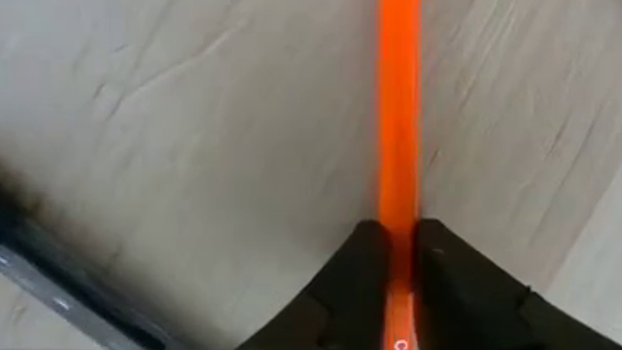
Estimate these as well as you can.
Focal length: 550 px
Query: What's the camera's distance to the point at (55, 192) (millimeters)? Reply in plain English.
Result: In this image, the depth of the point at (55, 192) is roughly 84 millimetres.
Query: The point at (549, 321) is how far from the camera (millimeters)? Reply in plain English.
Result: The distance between the lens and the point at (549, 321) is 64 millimetres.
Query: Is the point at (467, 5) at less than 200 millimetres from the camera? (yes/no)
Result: yes
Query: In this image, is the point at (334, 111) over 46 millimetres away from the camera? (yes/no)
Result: yes
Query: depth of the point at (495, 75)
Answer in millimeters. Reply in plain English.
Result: The camera sees the point at (495, 75) at a depth of 84 millimetres.
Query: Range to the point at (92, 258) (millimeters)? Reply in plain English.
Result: The camera is separated from the point at (92, 258) by 86 millimetres.
